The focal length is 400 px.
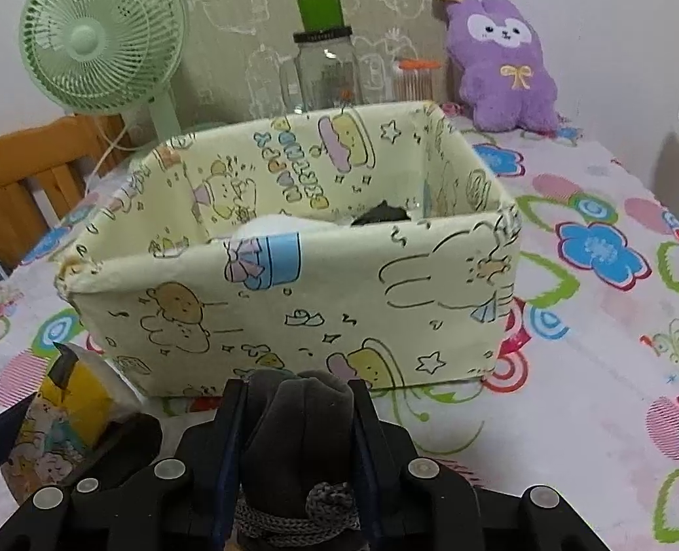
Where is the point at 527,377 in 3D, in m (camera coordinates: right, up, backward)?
(0.099, -0.052, -0.190)

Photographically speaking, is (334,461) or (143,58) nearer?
(334,461)

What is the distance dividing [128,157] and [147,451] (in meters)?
0.618

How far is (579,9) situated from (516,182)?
0.416m

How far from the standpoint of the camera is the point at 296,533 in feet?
0.284

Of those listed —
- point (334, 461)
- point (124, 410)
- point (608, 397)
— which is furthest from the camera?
point (608, 397)

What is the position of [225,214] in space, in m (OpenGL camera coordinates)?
(-0.084, 0.046, -0.289)

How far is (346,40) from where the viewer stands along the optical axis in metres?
0.419

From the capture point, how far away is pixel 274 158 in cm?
26.4

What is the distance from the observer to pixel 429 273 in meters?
0.144

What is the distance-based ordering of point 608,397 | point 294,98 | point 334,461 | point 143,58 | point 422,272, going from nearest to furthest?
point 334,461, point 422,272, point 608,397, point 143,58, point 294,98

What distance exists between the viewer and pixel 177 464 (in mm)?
73

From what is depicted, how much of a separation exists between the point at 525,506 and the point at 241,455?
0.068m

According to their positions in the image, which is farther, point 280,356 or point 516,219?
point 280,356

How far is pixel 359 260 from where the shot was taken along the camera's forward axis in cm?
13.9

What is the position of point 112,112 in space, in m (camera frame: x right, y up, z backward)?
(-0.272, 0.205, -0.410)

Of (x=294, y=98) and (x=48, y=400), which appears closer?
(x=48, y=400)

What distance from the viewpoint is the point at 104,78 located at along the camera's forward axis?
35.4cm

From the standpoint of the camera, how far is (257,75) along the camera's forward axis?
0.565m

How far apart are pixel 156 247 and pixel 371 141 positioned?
0.154m

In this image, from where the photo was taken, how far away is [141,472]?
7.0 cm

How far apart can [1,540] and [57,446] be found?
0.082 meters

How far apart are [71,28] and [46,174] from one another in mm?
442
